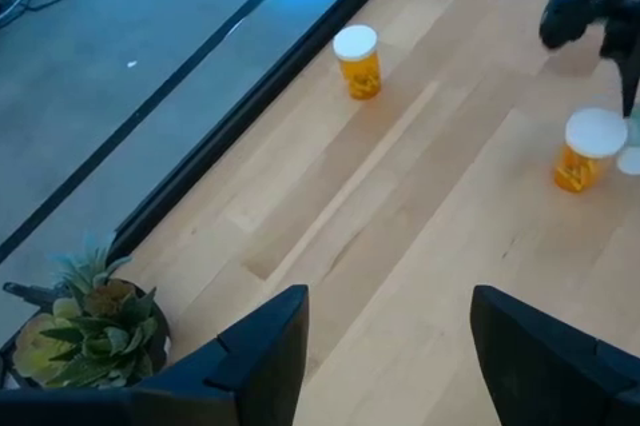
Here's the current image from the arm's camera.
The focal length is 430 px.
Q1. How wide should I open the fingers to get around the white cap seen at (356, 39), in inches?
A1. I'd put it at 1.7 in.

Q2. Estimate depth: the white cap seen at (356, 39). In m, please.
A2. The camera is 0.441 m from the white cap seen at (356, 39).

